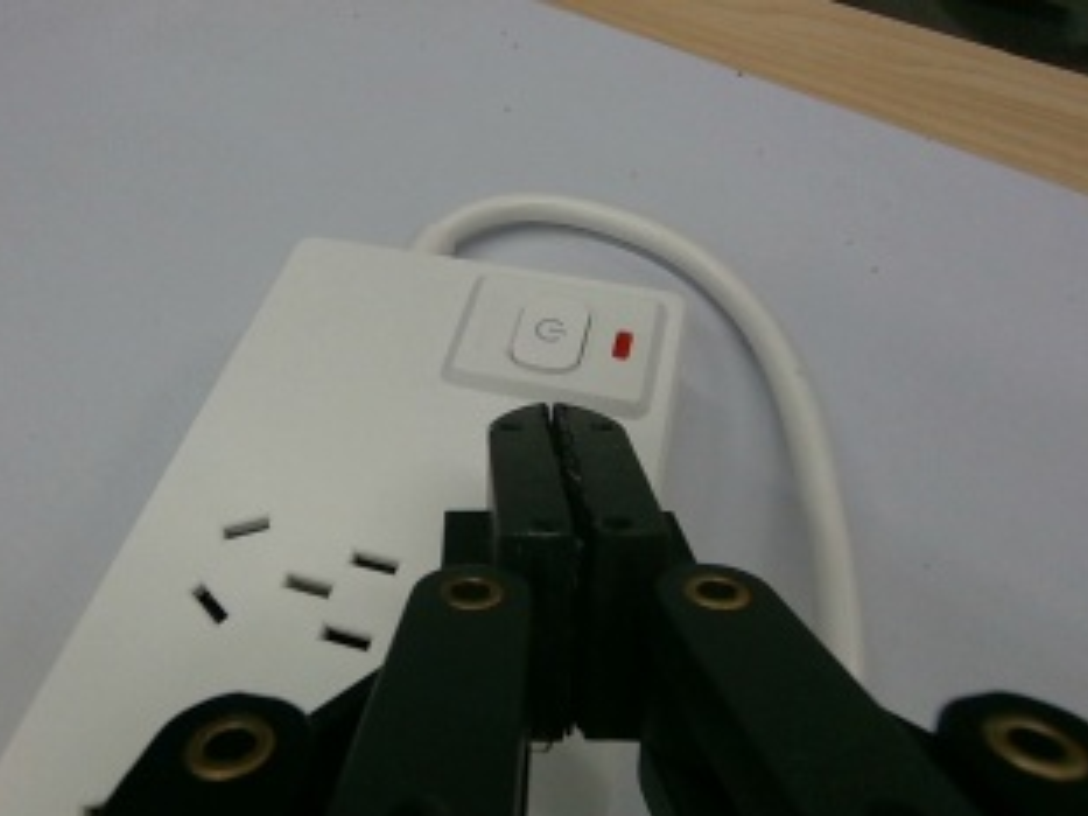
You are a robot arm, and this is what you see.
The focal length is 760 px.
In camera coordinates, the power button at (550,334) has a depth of 6 in.
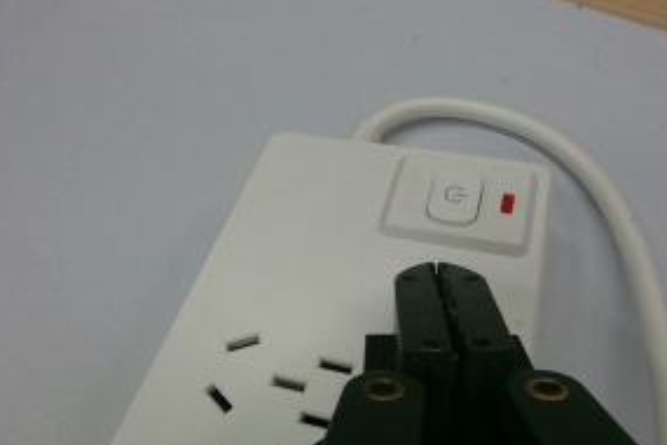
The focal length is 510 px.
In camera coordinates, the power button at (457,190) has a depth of 5 in.
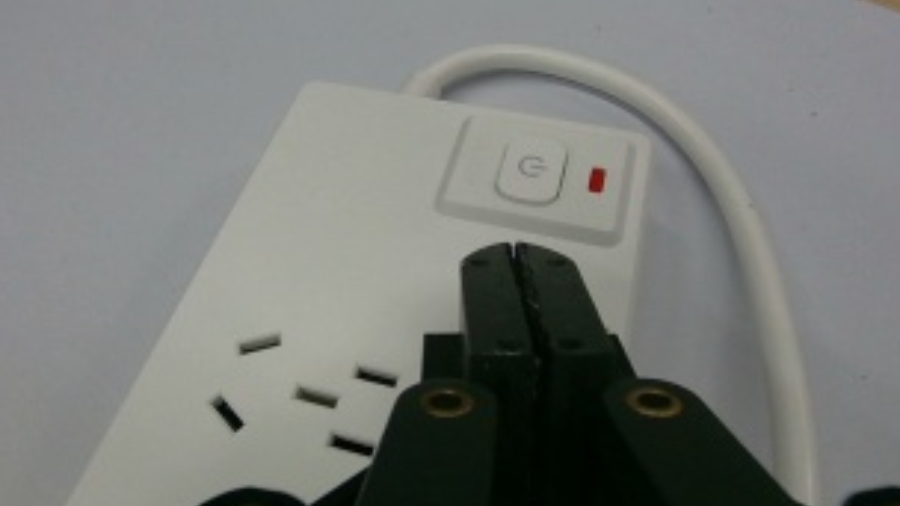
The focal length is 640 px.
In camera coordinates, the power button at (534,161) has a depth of 5 in.
